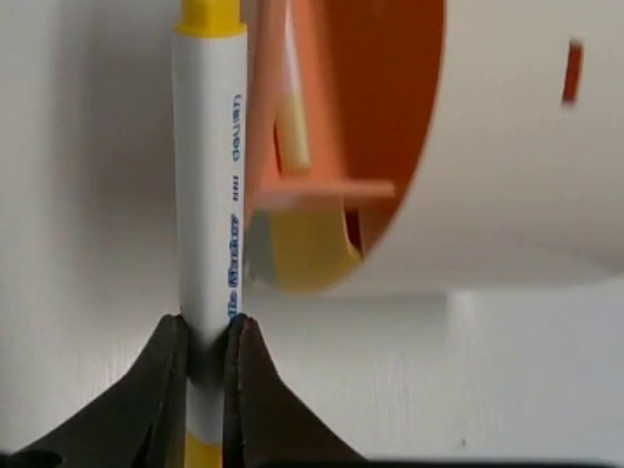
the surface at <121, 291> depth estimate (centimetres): 41.2
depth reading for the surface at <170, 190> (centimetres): 44.2
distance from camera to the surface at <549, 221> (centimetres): 29.5
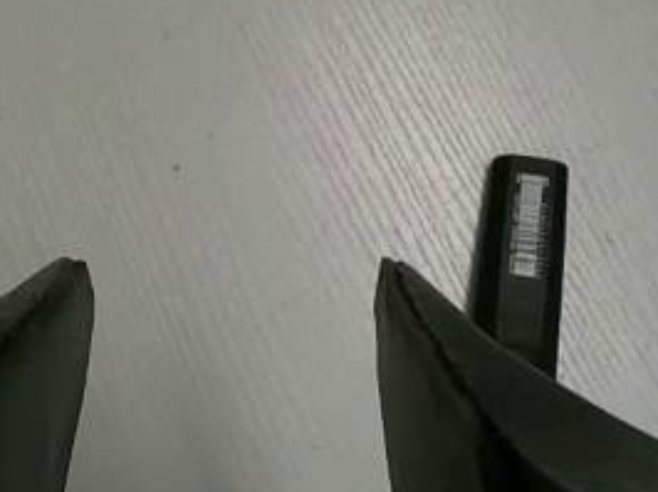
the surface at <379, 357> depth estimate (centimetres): 15.6
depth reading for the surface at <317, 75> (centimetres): 32.1
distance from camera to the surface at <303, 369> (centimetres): 30.9
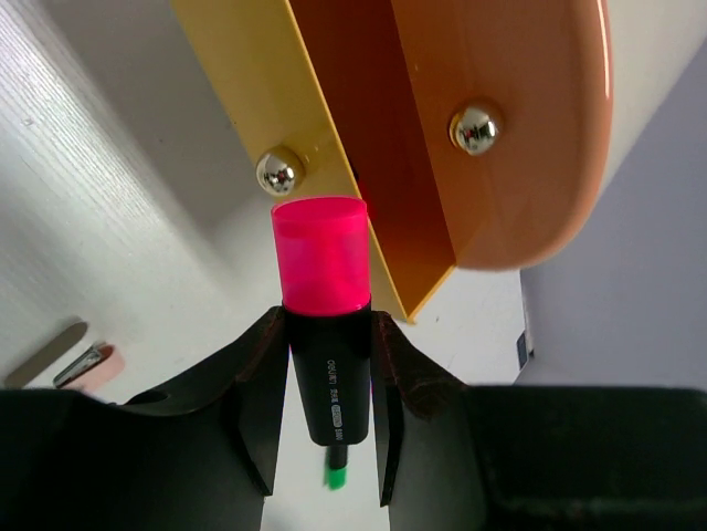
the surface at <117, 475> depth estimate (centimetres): 3.1
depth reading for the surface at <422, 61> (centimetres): 17.8
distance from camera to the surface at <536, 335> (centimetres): 92.7
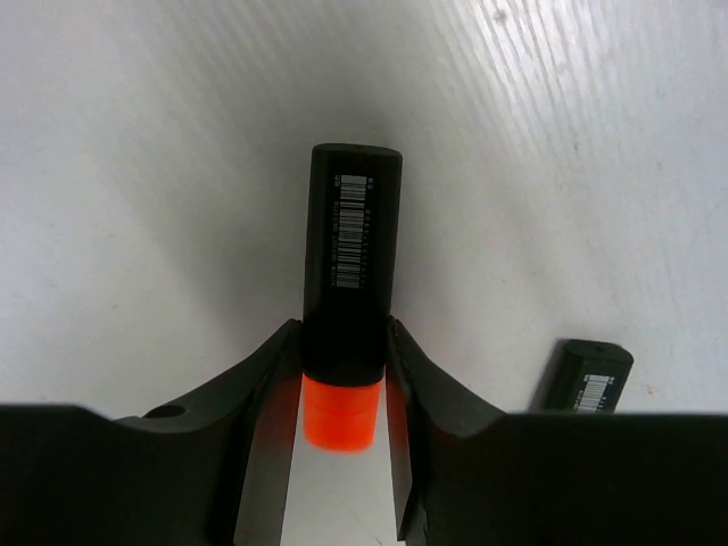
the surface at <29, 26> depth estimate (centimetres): 12.1
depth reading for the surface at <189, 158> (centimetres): 13.6
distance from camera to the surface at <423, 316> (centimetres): 15.8
